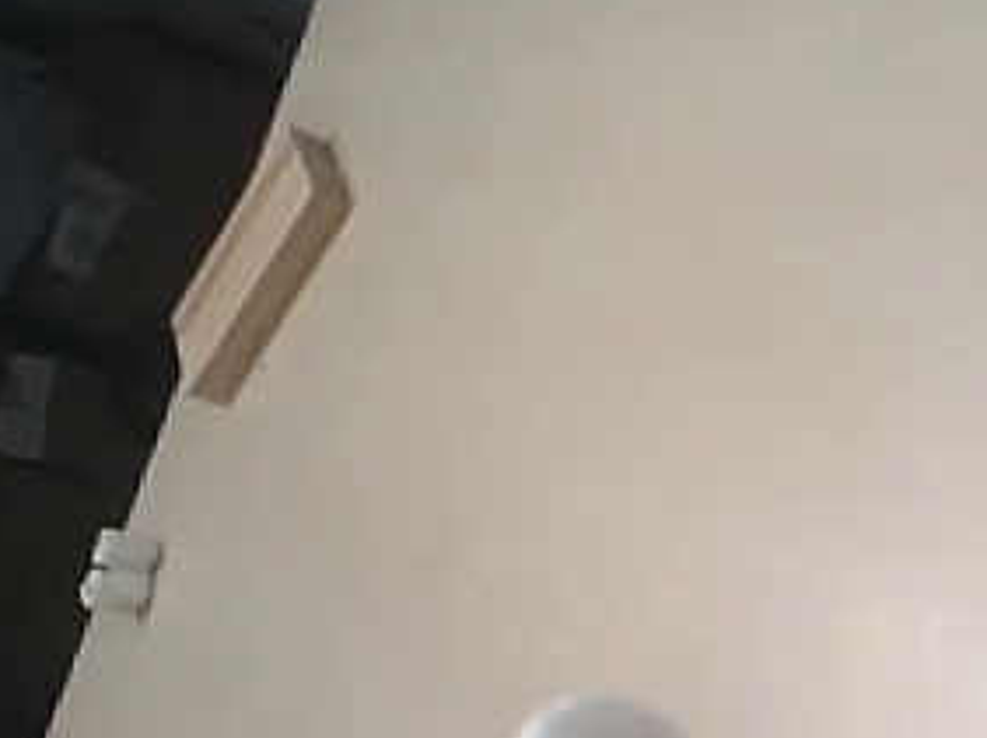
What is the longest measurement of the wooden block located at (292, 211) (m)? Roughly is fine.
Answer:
Roughly 0.12 metres.
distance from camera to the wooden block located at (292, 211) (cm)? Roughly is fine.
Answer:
Roughly 70 centimetres.
